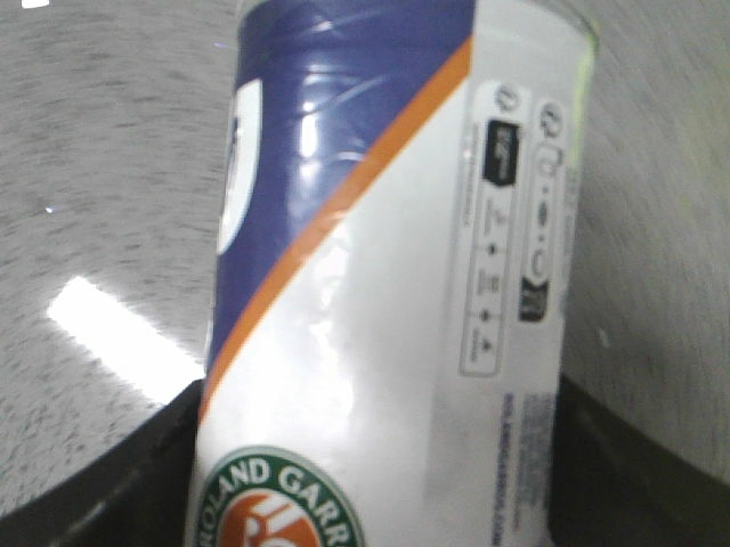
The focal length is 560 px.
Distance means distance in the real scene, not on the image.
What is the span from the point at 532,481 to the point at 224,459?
0.04 metres

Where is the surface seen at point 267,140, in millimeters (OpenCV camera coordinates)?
(-13, -17, 78)

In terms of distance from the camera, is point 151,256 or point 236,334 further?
point 151,256

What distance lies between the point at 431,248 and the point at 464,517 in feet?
0.12

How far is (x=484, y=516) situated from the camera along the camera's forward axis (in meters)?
0.08

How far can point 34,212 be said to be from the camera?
23.5 centimetres

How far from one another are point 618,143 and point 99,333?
227mm

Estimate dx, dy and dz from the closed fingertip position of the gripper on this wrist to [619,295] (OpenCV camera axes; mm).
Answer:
(102, -18, 112)

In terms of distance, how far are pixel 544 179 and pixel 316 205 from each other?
0.110ft

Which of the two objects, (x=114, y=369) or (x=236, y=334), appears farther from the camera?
(x=114, y=369)

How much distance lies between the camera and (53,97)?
0.24 metres

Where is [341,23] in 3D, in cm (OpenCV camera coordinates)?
(-0.3, -3.2, 7.6)

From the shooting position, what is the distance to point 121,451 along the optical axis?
0.08 metres

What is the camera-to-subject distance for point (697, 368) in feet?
0.74

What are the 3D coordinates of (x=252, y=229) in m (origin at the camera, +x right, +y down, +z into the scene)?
(-0.015, -0.004, 0.079)

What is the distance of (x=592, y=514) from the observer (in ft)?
0.22

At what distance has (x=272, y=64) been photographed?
80 millimetres

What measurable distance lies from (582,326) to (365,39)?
185 mm

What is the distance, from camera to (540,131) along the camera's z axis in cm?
8.1

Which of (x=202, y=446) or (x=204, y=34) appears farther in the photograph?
(x=204, y=34)

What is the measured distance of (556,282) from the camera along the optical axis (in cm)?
8.5

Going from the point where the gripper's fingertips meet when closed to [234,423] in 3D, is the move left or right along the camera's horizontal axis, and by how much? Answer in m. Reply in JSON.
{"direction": "left", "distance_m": 0.021}

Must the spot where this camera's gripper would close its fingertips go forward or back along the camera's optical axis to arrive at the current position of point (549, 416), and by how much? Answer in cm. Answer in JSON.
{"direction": "back", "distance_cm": 3.0}

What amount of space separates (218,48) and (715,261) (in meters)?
0.23

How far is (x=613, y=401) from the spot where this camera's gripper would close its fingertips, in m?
0.15
